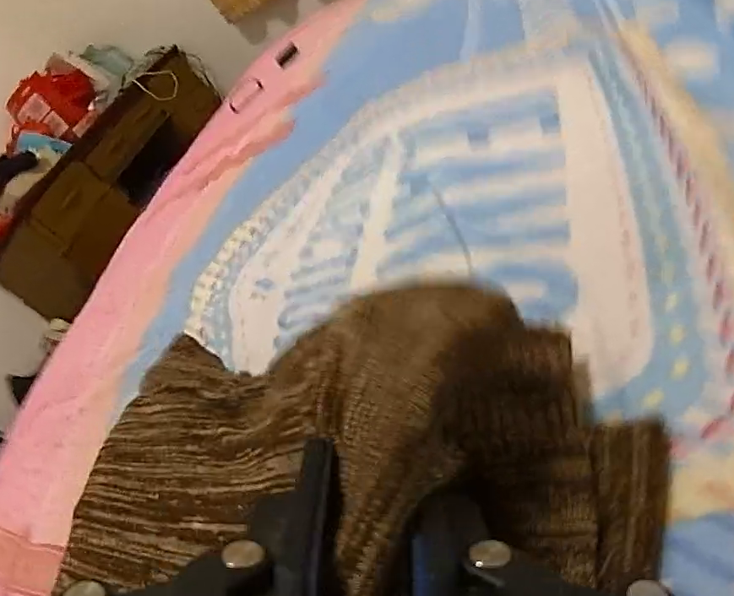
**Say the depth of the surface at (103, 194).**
Around 166.9 centimeters

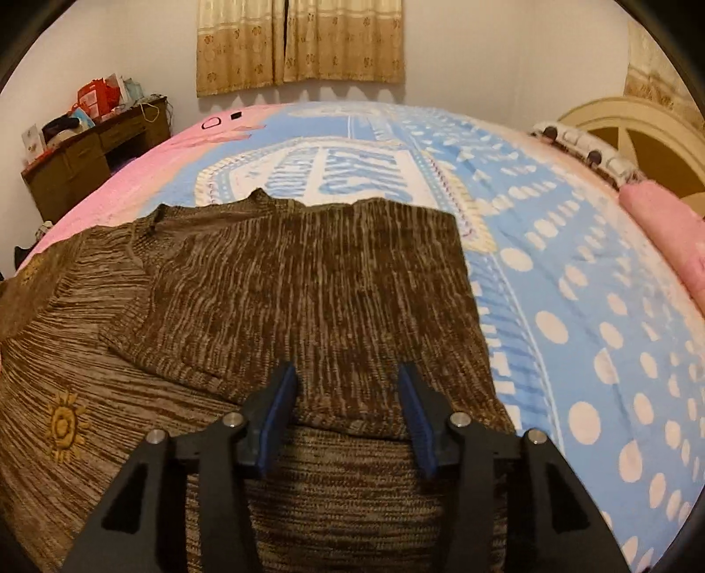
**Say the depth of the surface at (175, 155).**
Around 41.7 centimeters

